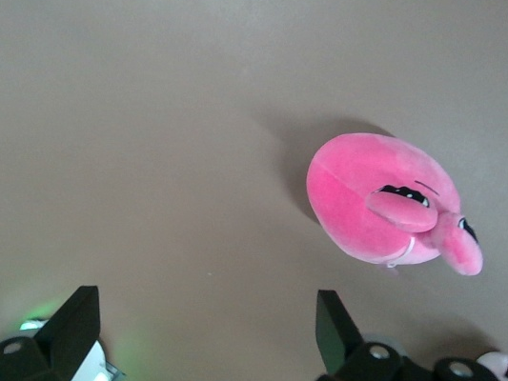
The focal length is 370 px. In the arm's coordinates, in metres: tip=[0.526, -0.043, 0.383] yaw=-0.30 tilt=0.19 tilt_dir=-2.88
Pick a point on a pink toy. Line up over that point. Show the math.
Pink toy: at (384, 199)
Spot straight below the gripper: (266, 166)
Error right in the picture ≈ 0.123 m
Error up in the picture ≈ -0.001 m
Picture right, in the arm's axes = (cos(yaw), sin(yaw)) = (cos(-0.30), sin(-0.30)) = (0.955, -0.296)
Picture up, in the arm's axes = (-sin(yaw), cos(yaw)) = (0.296, 0.955)
Move = error right × picture right + error up × picture up = 0.123 × (0.955, -0.296) + (-0.001) × (0.296, 0.955) = (0.117, -0.037) m
Target = tip + move = (0.526, -0.043) + (0.117, -0.037) = (0.643, -0.080) m
Length of the move = √(0.117² + (-0.037)²) = 0.123 m
Lined up to begin with (within 0.02 m)? 0.123 ≥ 0.02, so no
